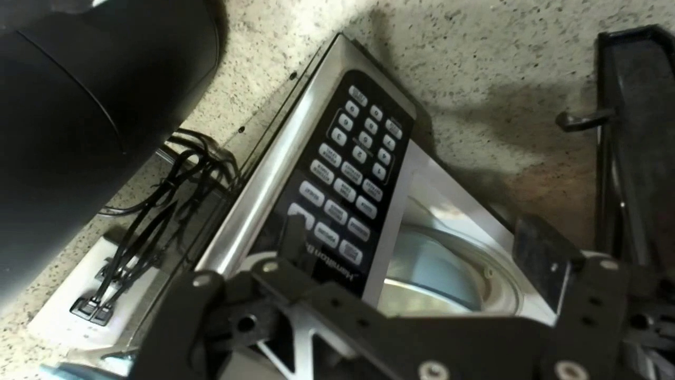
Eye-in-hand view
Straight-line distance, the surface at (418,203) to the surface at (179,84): 24.9cm.
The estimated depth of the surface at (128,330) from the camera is 43.1cm.
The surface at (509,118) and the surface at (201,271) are 31.7cm apart.
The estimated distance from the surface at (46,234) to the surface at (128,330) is 19.8cm.
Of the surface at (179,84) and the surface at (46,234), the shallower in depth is the surface at (46,234).
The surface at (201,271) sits 10.8cm from the camera.
